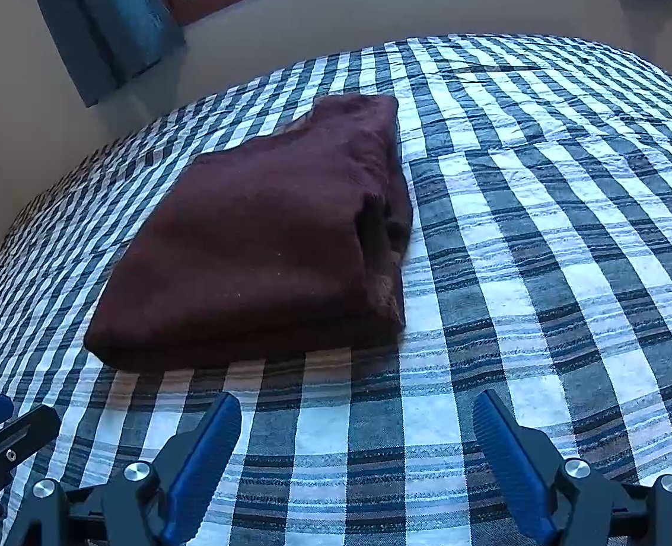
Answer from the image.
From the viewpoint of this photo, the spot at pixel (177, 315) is 0.186 meters away.
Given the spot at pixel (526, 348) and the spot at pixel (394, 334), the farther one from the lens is the spot at pixel (394, 334).
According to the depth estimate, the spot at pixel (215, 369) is 0.186 meters from the camera.
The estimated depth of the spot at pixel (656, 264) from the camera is 0.142 meters.
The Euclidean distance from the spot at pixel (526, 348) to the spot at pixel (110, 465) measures 0.226 meters.
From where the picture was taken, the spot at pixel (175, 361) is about 0.192 meters away.
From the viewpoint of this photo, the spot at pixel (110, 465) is 0.155 meters away.
